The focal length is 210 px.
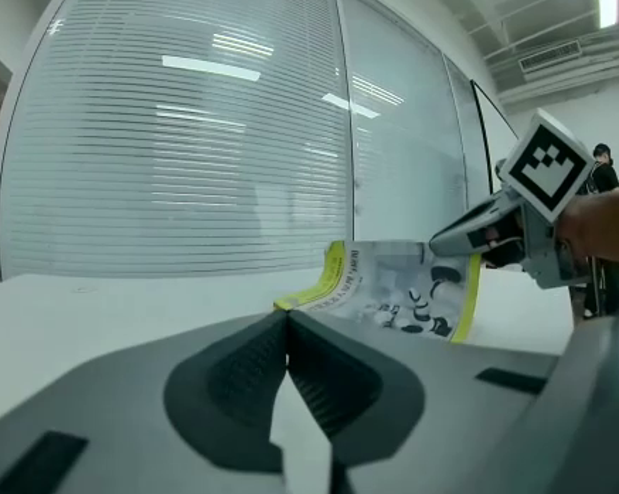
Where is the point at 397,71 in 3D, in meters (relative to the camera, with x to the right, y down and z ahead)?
(0.495, -0.885, 0.855)

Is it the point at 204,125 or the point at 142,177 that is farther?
the point at 204,125

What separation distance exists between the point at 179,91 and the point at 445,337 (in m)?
0.739

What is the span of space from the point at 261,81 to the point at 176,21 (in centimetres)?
34.7

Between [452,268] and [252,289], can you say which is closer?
[452,268]

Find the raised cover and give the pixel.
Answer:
(395, 288)

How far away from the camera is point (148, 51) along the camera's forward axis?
0.330m

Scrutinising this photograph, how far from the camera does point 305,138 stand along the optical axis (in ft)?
2.037

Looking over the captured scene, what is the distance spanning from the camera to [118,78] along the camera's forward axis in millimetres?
310

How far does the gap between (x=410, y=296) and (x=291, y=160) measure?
1.643 ft

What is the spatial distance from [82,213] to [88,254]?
0.099m

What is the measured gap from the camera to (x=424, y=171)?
988 millimetres

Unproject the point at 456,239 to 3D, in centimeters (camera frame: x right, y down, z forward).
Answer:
(16.8, -0.2, 22.5)

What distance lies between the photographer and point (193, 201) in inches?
18.82

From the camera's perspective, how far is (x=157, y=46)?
13.38 inches

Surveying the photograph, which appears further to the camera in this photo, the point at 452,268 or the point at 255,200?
the point at 255,200

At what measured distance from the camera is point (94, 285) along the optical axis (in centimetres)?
31.8

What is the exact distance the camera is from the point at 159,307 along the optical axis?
34.9 centimetres
